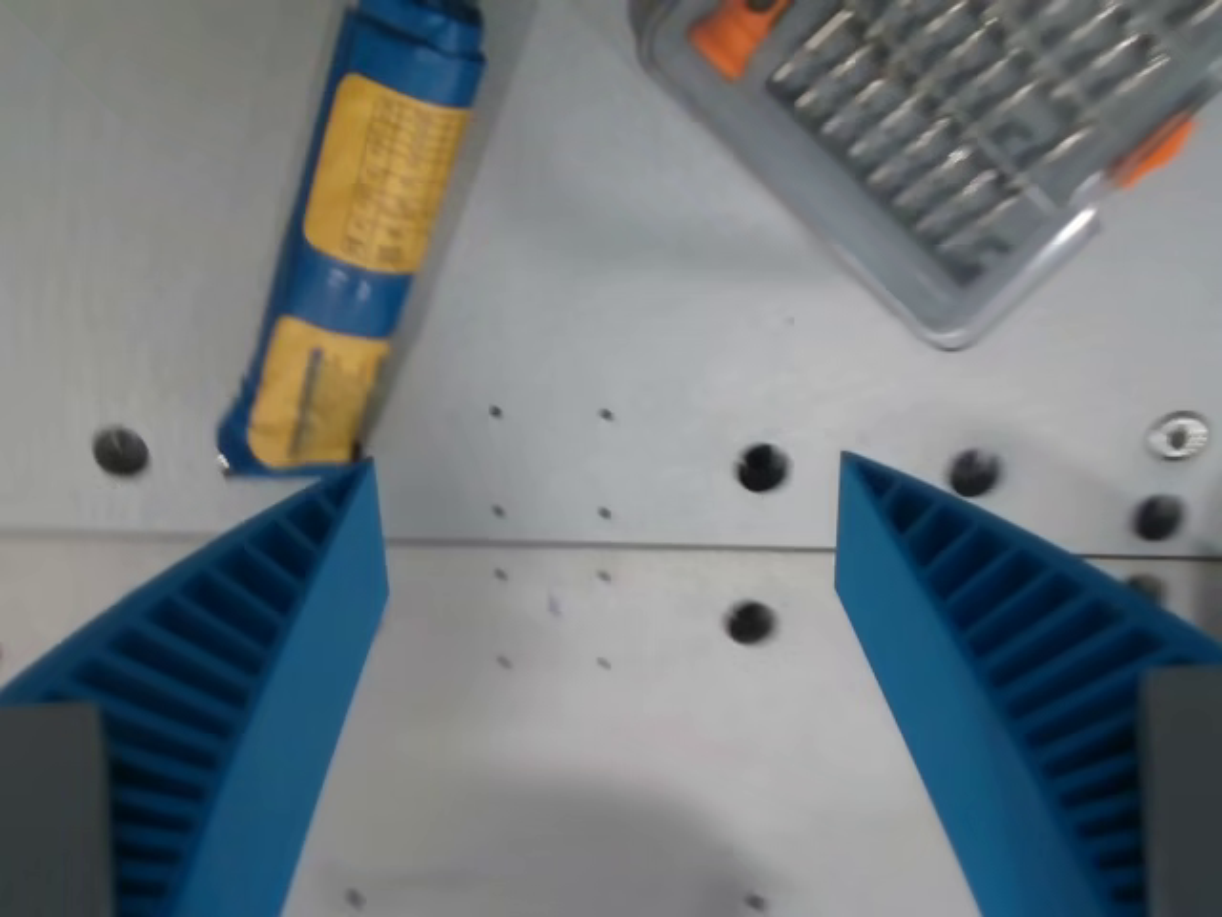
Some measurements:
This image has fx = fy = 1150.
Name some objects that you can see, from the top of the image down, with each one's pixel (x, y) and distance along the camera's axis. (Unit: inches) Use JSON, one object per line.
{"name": "blue yellow cylindrical tube", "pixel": [405, 75], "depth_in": 11.9}
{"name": "gray plastic organizer case", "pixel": [955, 153], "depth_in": 12.9}
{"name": "silver metal screw", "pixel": [1180, 434], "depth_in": 15.1}

